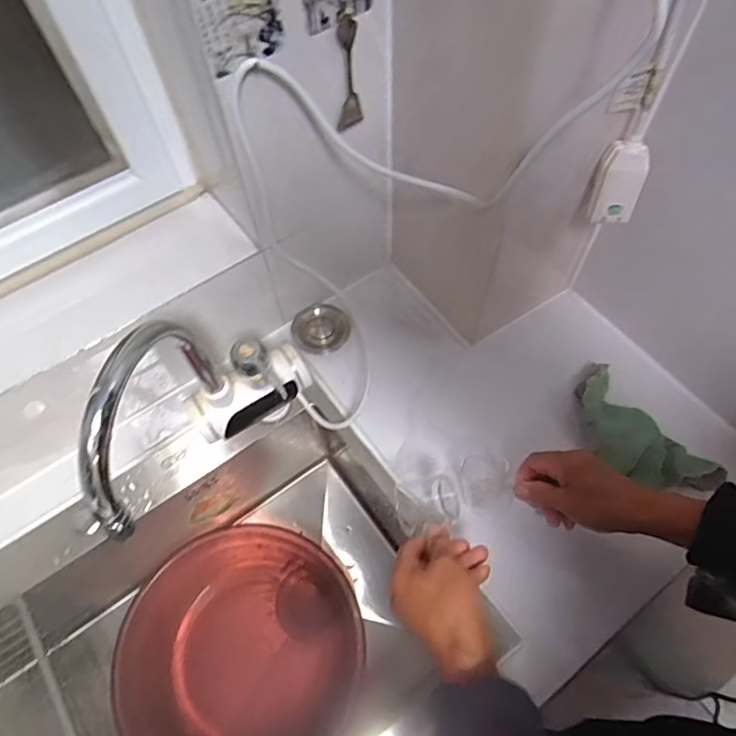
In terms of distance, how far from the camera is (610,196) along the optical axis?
0.552m

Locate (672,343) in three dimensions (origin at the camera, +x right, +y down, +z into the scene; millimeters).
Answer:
(403, -32, 714)

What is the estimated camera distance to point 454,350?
0.744 meters

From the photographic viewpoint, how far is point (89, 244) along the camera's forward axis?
0.640 metres

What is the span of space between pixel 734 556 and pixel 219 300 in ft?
1.941

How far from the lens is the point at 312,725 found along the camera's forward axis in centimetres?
76.3

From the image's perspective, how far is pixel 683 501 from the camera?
1.687 feet

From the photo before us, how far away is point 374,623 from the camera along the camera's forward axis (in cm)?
75.6

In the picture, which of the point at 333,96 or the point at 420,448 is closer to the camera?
the point at 333,96

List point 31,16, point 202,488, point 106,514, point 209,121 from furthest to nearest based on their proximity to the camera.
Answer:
point 202,488, point 209,121, point 31,16, point 106,514

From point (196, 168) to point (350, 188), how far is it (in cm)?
18.8

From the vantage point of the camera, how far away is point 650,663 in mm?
642

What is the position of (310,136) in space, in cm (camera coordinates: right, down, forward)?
(-5.8, -23.3, 54.4)

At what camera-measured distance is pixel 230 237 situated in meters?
0.692

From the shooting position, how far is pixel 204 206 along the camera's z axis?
2.172 feet

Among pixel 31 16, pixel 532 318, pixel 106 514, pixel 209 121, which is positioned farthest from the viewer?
pixel 532 318

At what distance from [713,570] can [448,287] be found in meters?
0.453

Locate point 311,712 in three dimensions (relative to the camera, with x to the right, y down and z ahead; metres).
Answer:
(-0.080, 0.491, 0.769)

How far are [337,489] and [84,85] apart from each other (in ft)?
1.992

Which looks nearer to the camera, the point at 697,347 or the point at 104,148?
the point at 104,148

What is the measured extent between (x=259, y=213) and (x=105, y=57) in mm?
197

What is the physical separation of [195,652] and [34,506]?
0.956 feet

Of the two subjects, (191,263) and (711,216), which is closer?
(711,216)
